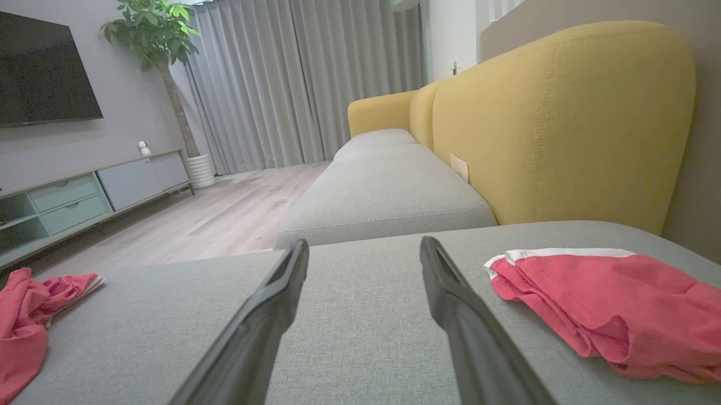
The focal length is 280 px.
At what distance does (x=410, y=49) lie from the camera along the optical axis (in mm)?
3292

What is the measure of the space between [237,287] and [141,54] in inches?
144.79

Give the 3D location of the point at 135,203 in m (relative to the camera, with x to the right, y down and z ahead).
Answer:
(-1.860, -0.183, 2.243)

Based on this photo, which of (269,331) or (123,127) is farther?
(123,127)

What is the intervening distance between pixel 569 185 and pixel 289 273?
618mm

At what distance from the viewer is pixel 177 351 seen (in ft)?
0.92

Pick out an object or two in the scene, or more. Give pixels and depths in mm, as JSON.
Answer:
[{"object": "leafy green tree", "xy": [164, 28], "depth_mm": 2596}]

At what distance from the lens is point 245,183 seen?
3218 mm

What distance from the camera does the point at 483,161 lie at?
0.75 meters

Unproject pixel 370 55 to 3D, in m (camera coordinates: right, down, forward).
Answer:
(0.112, -2.068, 3.339)

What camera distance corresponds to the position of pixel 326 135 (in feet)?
12.23

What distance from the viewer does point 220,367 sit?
0.199ft

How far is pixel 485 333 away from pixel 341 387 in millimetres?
189

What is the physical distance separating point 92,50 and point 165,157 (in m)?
1.08

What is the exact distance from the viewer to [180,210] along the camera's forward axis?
2434mm

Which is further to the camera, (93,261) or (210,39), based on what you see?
(210,39)

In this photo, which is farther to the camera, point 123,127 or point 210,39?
point 210,39

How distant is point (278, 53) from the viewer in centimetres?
337.3
